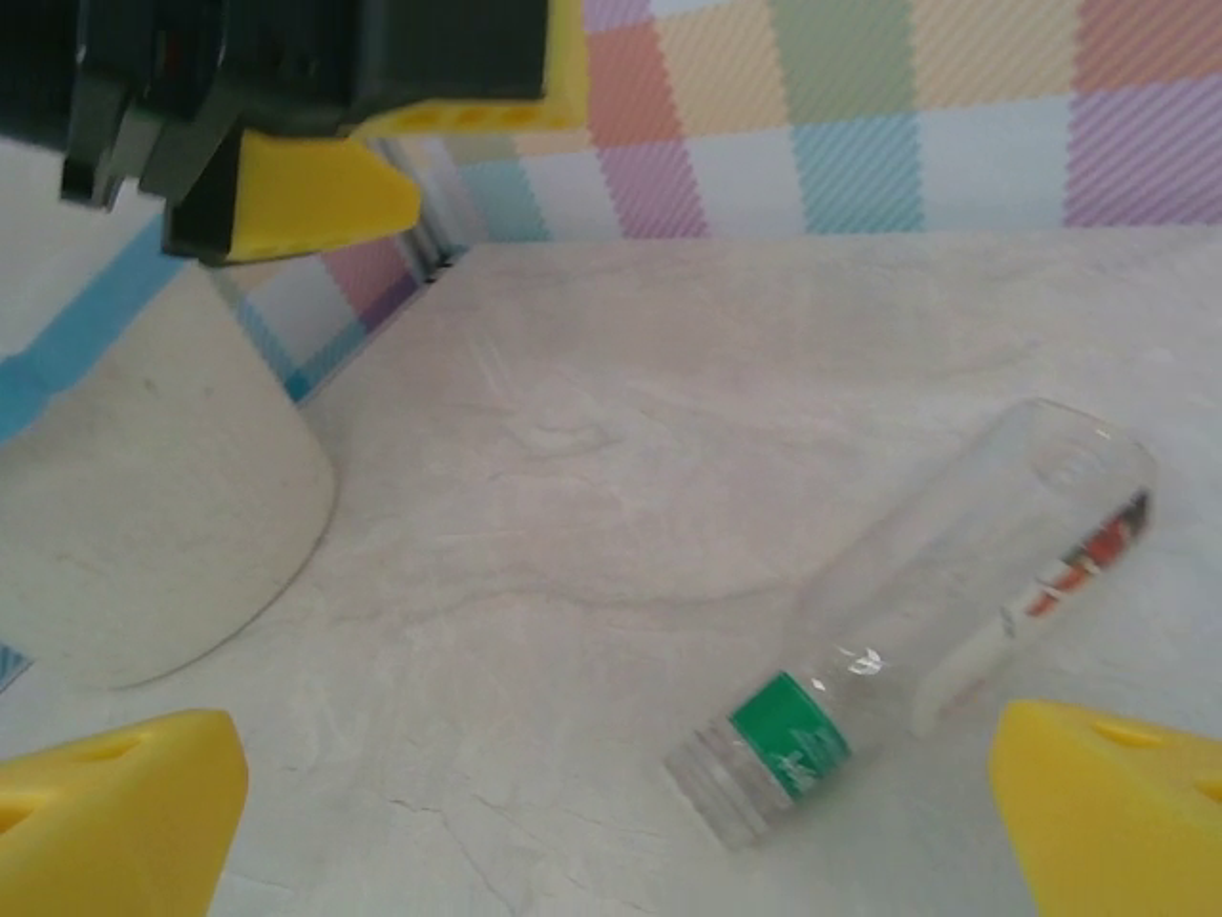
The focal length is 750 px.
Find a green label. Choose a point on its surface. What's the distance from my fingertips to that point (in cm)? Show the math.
Where the fingertips would meet: pixel (614, 744), depth ≈ 9.3 cm
Green label: pixel (783, 725), depth ≈ 25.4 cm
Forward = object depth − fingertip depth = 25.4 − 9.3 = 16.1 cm
Right of the fingertips ≈ 6.0 cm
Down from the fingertips ≈ 5.5 cm
Distance = √(forward² + right² + down²) = √(16.1² + 6.0² + 5.5²) = 18.0 cm
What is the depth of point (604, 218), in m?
0.68
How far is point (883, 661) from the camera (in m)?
0.25
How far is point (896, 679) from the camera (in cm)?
24.9
